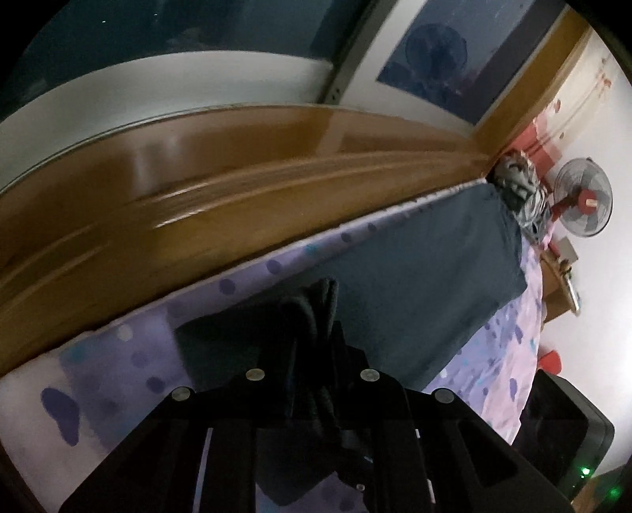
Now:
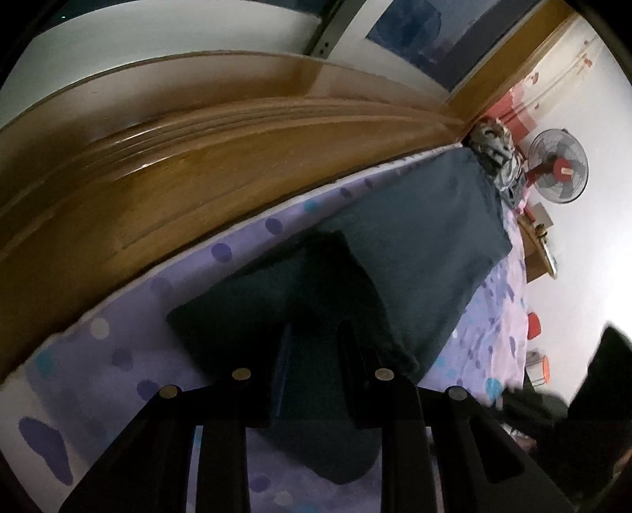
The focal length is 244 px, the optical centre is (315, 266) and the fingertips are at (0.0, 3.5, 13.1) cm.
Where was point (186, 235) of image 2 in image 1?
[199, 270]
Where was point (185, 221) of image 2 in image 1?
[199, 260]
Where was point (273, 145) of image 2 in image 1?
[276, 201]
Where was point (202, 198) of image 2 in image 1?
[212, 244]
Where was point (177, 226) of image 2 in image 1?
[193, 264]
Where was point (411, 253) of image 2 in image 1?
[407, 296]
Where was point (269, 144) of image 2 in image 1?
[272, 200]
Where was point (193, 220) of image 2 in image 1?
[205, 260]
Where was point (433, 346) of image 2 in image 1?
[415, 384]
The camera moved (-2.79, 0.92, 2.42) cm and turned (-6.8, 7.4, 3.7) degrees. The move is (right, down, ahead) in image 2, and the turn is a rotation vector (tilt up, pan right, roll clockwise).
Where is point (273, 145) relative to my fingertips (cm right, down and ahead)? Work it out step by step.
Match in image 1: (276, 201)
Lens distortion: noticeable, but triangulation still works here
Without the rotation = (276, 201) rotated by (6.8, -7.4, -3.7) degrees = (235, 170)
Parallax in x = 235 - 273 = -38 px
Pixels from centre = 235 - 315 = -80 px
Depth = (focal length * move right - pixels from centre * move ahead) / parallax = (244 * (-2.79) - (-80) * 2.42) / (-38) = (-680.76 - (-193.6)) / (-38) = -487.16 / (-38) = 12.8 cm
Right of the camera ~ -2.5 cm
Down from the camera ~ -7.1 cm
Offset = (right, down, depth) - fingertips = (-2.5, -7.1, 12.8) - (0.0, 3.5, 13.1) = (-2.5, -10.6, -0.3) cm
Between the fingers? no
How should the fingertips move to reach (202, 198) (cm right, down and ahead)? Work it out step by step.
Match in image 1: (212, 244)
Lens distortion: too large to triangulate
Depth by eye ~ 11.8 cm
Right of the camera ~ -6.2 cm
Down from the camera ~ -3.7 cm
Offset = (right, down, depth) - fingertips = (-6.2, -3.7, 11.8) - (0.0, 3.5, 13.1) = (-6.2, -7.2, -1.3) cm
Between the fingers? no
